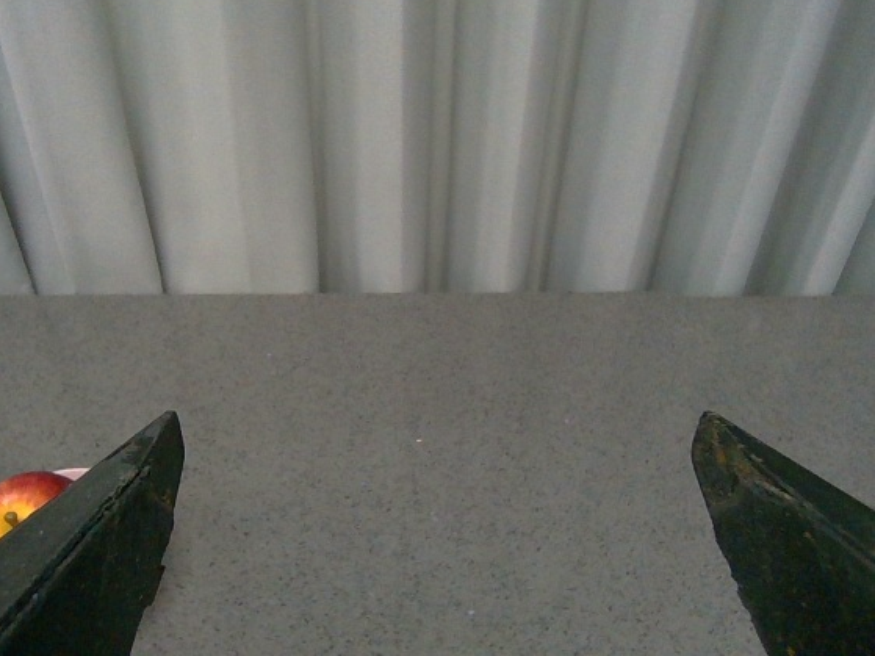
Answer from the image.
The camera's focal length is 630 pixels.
> the move, not forward, that aims the claw at the apple at pixel (x=7, y=508)?
(a) right 21.0 cm, down 20.4 cm (b) left 21.0 cm, down 20.4 cm (c) right 21.0 cm, up 20.4 cm (d) left 21.0 cm, up 20.4 cm
b
